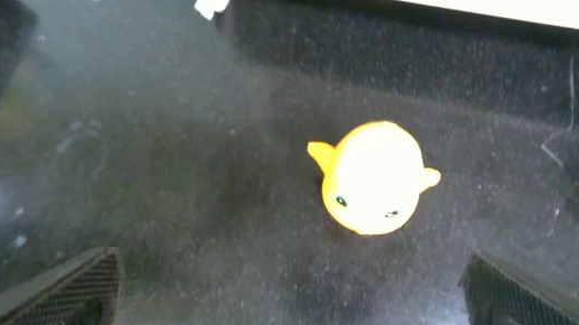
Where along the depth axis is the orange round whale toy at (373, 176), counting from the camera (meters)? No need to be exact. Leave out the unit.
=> 0.21
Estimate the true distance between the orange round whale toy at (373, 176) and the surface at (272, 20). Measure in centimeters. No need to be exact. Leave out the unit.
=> 27
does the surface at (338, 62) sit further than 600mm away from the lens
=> No.
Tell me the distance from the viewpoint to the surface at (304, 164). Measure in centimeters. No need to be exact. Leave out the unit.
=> 35
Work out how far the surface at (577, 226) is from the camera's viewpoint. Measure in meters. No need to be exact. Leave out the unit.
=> 0.31
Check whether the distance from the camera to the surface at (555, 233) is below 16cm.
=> No.
